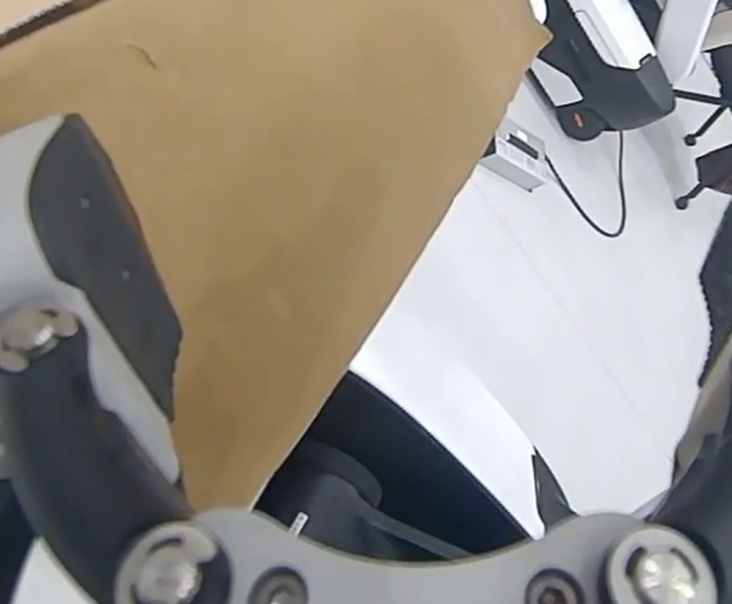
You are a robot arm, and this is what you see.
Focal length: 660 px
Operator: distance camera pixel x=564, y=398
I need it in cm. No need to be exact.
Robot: 179 cm or so.
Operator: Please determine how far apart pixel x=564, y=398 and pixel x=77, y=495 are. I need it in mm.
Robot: roughly 1820 mm
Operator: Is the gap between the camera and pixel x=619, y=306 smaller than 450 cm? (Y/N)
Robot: Y.
